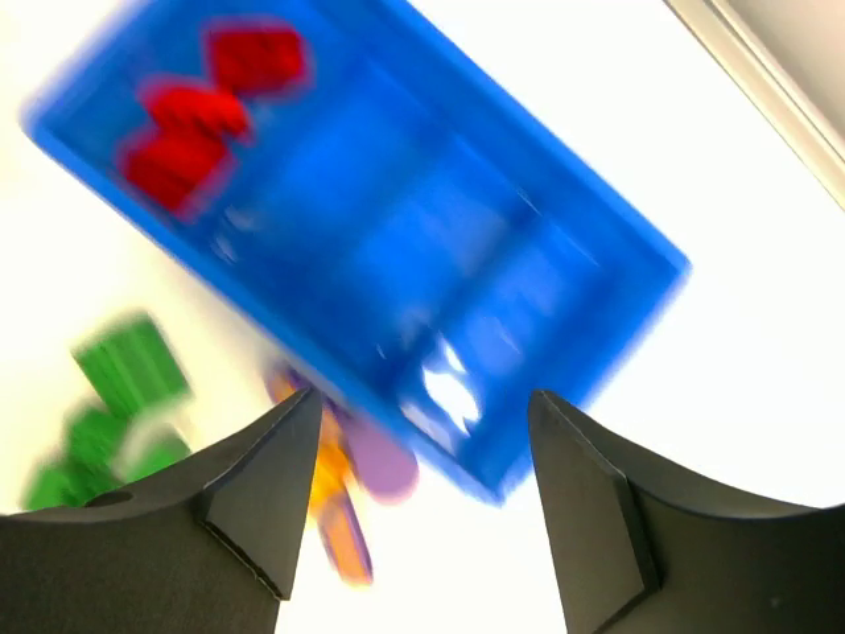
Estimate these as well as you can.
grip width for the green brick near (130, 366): 5.4 cm
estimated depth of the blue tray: 37.7 cm
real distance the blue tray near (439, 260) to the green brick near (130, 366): 22.0 cm
